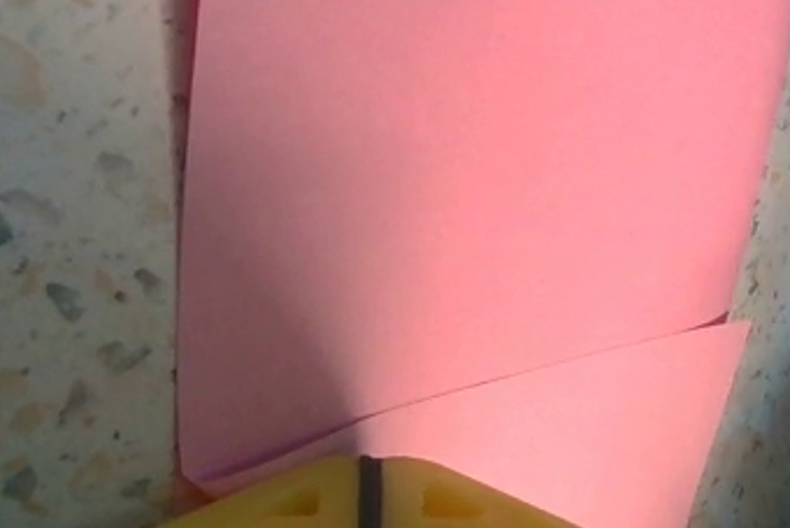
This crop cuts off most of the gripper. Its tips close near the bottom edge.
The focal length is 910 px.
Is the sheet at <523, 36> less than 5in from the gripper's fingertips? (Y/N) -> Y.
